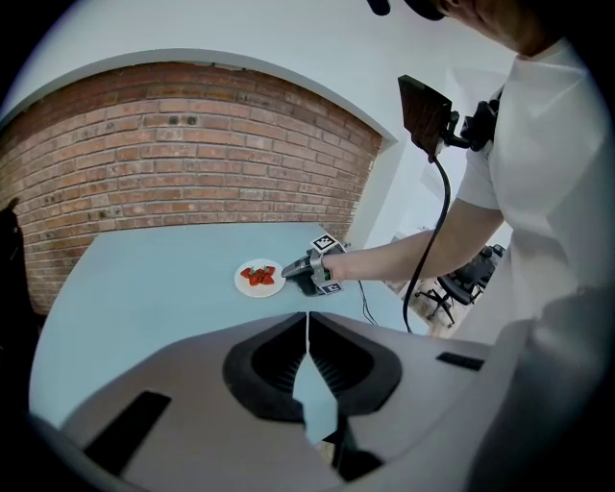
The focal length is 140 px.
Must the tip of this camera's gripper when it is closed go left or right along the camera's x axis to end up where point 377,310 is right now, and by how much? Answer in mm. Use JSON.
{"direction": "right", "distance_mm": 229}

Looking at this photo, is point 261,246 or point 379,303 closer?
point 379,303

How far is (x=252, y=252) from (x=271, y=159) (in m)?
0.433

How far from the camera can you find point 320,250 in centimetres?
37.8

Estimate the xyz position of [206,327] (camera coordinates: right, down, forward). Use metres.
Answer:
(-0.236, 0.193, 0.270)

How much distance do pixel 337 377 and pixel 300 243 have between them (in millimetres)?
627

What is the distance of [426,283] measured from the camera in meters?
2.090

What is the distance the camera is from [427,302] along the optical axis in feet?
5.580

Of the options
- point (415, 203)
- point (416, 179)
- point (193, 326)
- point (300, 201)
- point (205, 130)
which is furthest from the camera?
point (415, 203)

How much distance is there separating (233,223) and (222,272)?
344mm

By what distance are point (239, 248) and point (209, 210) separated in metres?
0.258

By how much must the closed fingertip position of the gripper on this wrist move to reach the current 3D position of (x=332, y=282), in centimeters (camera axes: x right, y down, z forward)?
(4.9, 3.7, 22.1)

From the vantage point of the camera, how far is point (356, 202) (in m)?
1.063

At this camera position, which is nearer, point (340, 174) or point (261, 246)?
point (261, 246)

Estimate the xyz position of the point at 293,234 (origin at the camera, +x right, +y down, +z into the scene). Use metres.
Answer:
(-0.073, -0.049, 0.743)

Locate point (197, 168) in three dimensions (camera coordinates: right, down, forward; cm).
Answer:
(-45.4, -31.3, 47.3)

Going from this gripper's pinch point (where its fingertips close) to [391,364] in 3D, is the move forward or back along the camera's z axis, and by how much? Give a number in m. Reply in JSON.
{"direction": "back", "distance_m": 0.065}

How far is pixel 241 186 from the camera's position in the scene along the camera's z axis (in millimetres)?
612

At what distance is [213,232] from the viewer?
0.580 metres

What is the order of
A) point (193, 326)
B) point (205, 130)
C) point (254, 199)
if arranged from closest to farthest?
point (193, 326) < point (205, 130) < point (254, 199)

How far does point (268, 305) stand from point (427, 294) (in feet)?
8.076

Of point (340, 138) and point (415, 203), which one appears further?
point (415, 203)

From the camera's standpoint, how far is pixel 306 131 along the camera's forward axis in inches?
23.63

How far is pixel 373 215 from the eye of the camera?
0.996 metres

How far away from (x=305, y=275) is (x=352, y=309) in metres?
0.193

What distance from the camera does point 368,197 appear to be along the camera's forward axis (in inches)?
39.68

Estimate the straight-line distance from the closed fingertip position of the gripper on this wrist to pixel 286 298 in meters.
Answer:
0.325
